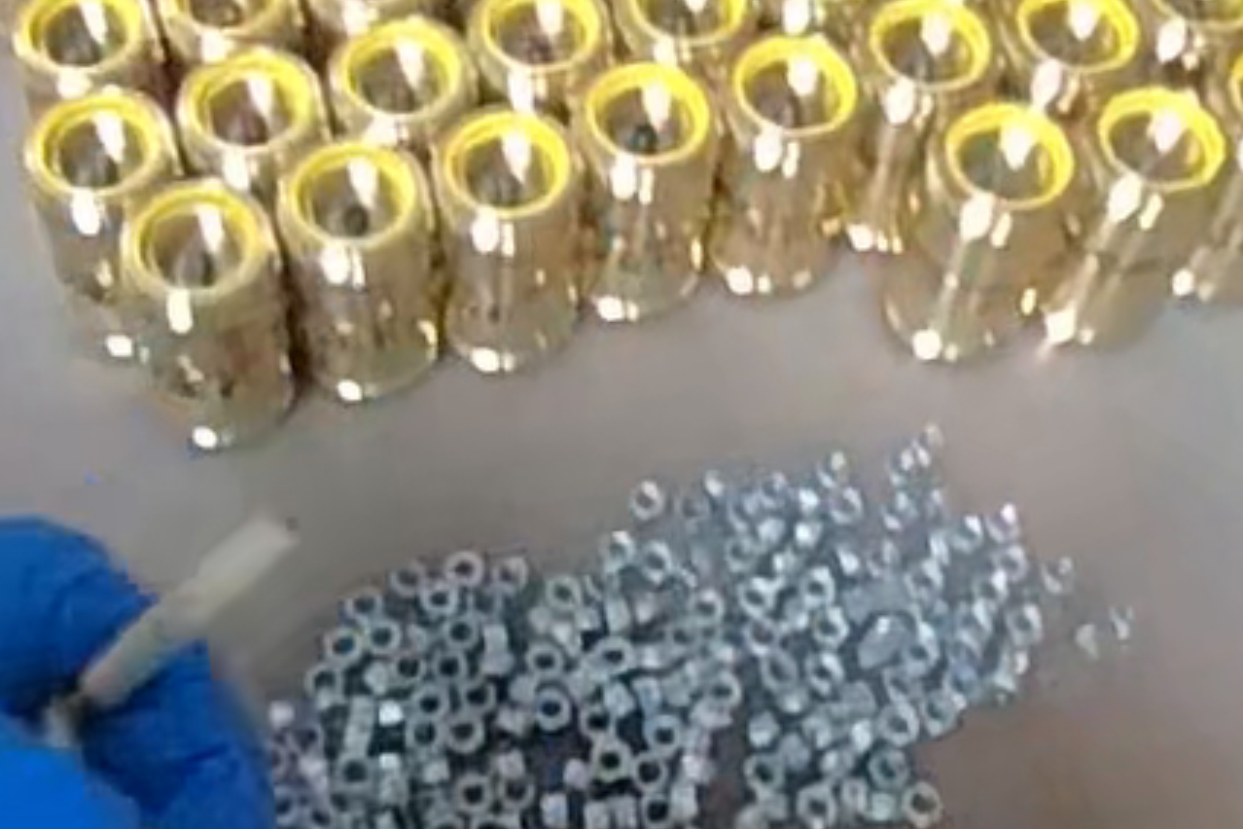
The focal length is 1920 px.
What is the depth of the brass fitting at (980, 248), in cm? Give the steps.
Endpoints: (1026, 104), (933, 362)
True size ≈ 6.0 cm
Size in pixels = √((1026 - 933)² + (362 - 104)²) = 274 px
Distance from the camera = focal length · true size / size in pixels = 1920 · 6.0 / 274 = 42.0 cm
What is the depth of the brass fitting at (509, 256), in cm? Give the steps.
Endpoints: (500, 106), (522, 369)
True size ≈ 5.8 cm
Size in pixels = √((522 - 500)² + (369 - 106)²) = 264 px
Distance from the camera = focal length · true size / size in pixels = 1920 · 5.8 / 264 = 42.2 cm
